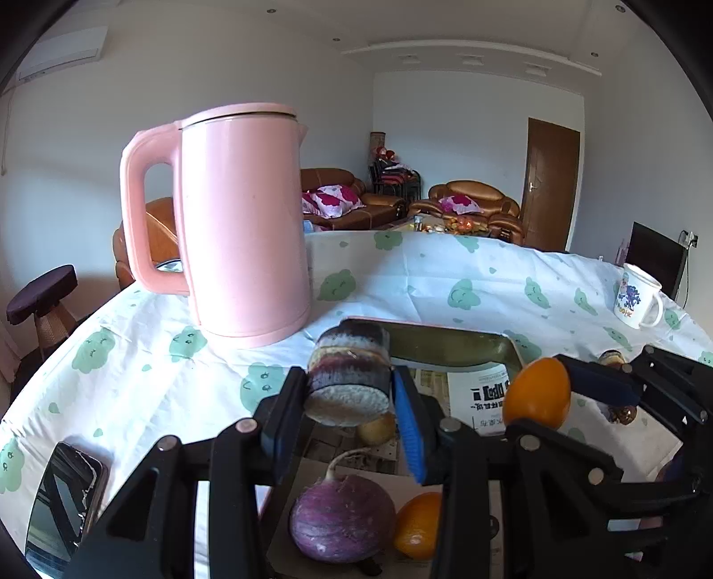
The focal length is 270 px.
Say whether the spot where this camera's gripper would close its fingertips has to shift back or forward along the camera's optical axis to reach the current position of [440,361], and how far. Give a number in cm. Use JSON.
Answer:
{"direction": "forward", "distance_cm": 10.3}

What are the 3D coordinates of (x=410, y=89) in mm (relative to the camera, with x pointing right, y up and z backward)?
(1021, 3562, -3376)

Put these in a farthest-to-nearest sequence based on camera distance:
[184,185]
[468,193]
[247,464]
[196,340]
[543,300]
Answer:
[468,193] > [543,300] > [196,340] > [184,185] > [247,464]

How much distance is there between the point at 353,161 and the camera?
3.838 meters

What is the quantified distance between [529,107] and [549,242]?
2188 mm

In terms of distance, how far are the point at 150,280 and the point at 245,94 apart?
285.9 cm

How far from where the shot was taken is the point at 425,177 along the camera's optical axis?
396.7 centimetres

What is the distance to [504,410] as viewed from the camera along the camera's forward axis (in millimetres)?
106

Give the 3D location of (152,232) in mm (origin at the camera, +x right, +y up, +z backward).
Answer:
(-895, 330, -972)

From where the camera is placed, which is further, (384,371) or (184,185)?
(184,185)

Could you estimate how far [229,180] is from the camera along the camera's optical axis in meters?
0.190

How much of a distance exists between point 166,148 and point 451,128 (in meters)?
4.532

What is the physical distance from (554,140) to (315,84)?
11.611 feet

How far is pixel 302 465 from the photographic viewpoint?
0.494ft

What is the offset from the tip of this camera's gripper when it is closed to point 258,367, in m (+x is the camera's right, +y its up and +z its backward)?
(-0.082, -0.022, -0.103)

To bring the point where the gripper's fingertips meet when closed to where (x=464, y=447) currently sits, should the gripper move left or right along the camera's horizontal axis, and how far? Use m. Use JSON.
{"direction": "right", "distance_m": 0.034}

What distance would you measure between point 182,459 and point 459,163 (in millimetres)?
4560

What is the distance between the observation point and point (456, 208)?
310.2 centimetres

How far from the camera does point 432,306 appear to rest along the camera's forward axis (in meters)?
0.338

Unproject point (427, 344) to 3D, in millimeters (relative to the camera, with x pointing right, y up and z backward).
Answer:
(67, -35, -227)

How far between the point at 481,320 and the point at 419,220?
1735mm

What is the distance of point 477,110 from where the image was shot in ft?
10.031

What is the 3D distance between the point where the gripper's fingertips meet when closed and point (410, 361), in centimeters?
12.5

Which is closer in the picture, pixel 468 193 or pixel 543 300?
pixel 543 300

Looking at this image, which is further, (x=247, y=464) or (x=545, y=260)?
(x=545, y=260)

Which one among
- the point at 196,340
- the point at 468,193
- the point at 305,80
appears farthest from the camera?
the point at 468,193

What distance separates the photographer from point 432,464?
6.5 cm
